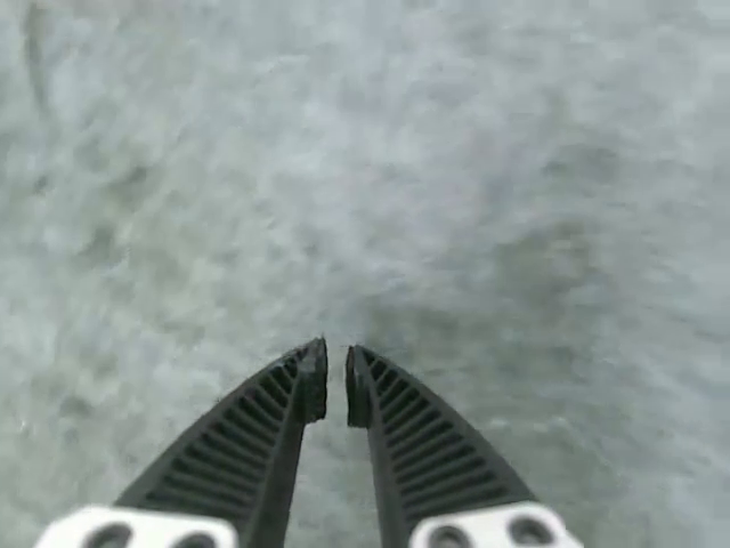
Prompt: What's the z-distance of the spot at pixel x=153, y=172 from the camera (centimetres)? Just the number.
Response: 16.7

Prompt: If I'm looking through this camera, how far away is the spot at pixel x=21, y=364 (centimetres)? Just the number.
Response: 15.5

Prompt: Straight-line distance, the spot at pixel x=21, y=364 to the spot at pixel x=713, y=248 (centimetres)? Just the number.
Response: 21.9

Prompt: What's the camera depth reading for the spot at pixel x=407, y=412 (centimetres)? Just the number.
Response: 10.5

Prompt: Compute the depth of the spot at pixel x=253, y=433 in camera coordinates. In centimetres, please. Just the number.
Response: 9.9

